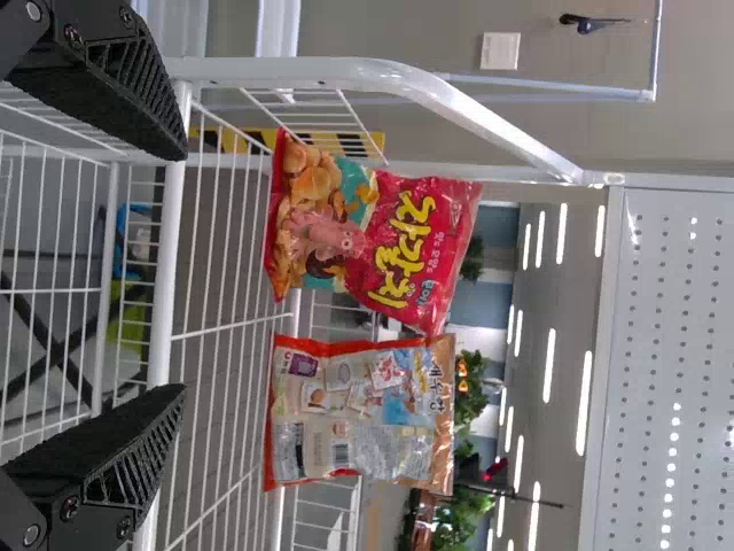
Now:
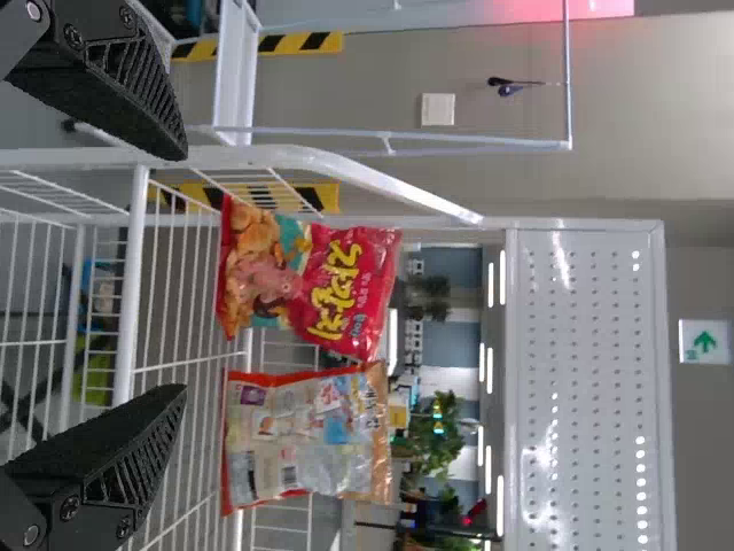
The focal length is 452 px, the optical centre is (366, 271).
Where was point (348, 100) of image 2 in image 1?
[400, 38]
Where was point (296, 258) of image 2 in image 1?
[359, 211]
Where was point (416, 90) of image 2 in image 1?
[478, 27]
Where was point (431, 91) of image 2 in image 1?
[494, 29]
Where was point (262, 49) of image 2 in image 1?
out of view
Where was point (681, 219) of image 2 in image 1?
out of view
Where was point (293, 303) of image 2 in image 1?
[352, 263]
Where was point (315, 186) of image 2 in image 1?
[361, 133]
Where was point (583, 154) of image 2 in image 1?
[662, 107]
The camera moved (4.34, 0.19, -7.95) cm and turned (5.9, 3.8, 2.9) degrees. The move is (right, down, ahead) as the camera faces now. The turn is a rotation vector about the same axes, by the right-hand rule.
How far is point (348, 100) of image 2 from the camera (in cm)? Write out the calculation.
Match in image 1: (400, 38)
Lens distortion: small
Corrected for the turn = (400, 38) rotated by (-5.9, -3.8, -2.9) degrees = (359, 94)
Disparity in x = 359 - 348 = 11 px
Pixels from centre = 359 - 366 = -7 px
Depth = (focal length * move right - pixels from centre * move ahead) / disparity = (452 * 4.34 - (-7) * (-7.95)) / 11 = (1961.68 - 55.65) / 11 = 1906.03 / 11 = 173.3 cm
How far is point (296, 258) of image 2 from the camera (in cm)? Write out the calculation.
Match in image 1: (359, 211)
Lens distortion: small
Corrected for the turn = (359, 211) rotated by (-5.9, -3.8, -2.9) degrees = (327, 259)
Disparity in x = 327 - 296 = 31 px
Pixels from centre = 327 - 366 = -39 px
Depth = (focal length * move right - pixels from centre * move ahead) / disparity = (452 * 4.34 - (-39) * (-7.95)) / 31 = (1961.68 - 310.05) / 31 = 1651.63 / 31 = 53.3 cm
